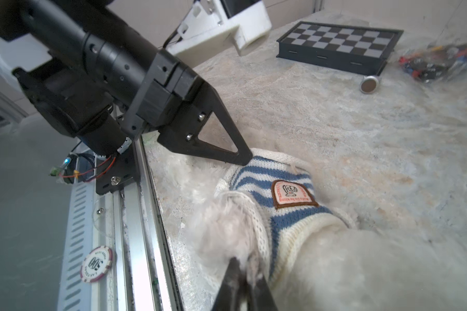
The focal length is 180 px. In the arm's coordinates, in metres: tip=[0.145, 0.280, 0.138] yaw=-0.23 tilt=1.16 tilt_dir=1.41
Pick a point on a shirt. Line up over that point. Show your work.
Shirt: at (286, 217)
Going straight down, the gripper lands at: (237, 268)
Offset right in the image ≈ 0.032 m
Offset up in the image ≈ 0.031 m
Image right, in the arm's axes = (cos(yaw), sin(yaw)) = (cos(-0.23), sin(-0.23)) = (0.974, -0.228)
Image up, in the arm's axes = (-sin(yaw), cos(yaw)) = (0.228, 0.974)
Move = offset right × image right + offset up × image up = 0.032 × (0.974, -0.228) + 0.031 × (0.228, 0.974) = (0.038, 0.023) m
New position = tip + move = (0.145, 0.280) + (0.038, 0.023) = (0.183, 0.303) m
Length of the move = √(0.038² + 0.023²) = 0.044 m
Lined up before the move (within 0.02 m)? 0.044 ≥ 0.02, so no
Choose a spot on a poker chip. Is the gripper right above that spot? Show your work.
Poker chip: at (95, 266)
Going straight down, the gripper lands at: (237, 268)
Offset right in the image ≈ -0.202 m
Offset up in the image ≈ 0.032 m
Image right, in the arm's axes = (cos(yaw), sin(yaw)) = (cos(-0.23), sin(-0.23)) = (0.974, -0.228)
Image up, in the arm's axes = (-sin(yaw), cos(yaw)) = (0.228, 0.974)
Move = offset right × image right + offset up × image up = -0.202 × (0.974, -0.228) + 0.032 × (0.228, 0.974) = (-0.189, 0.077) m
New position = tip + move = (0.145, 0.280) + (-0.189, 0.077) = (-0.044, 0.357) m
Length of the move = √((-0.189)² + 0.077²) = 0.204 m
Lined up (within 0.02 m)? 0.204 ≥ 0.02, so no
